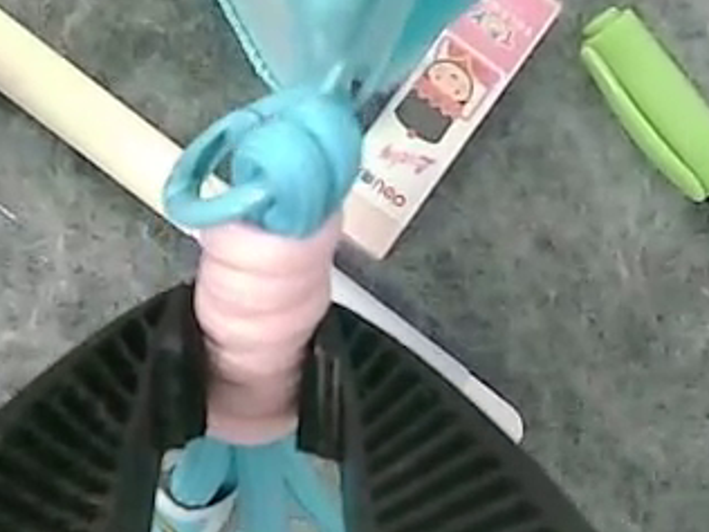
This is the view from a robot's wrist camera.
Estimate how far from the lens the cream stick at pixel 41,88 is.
7.4 inches
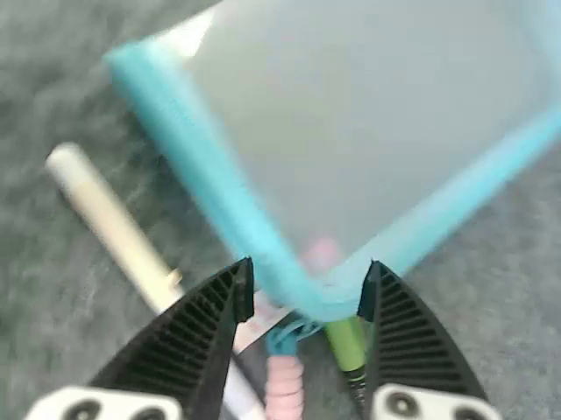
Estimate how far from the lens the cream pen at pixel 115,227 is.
6.2 inches
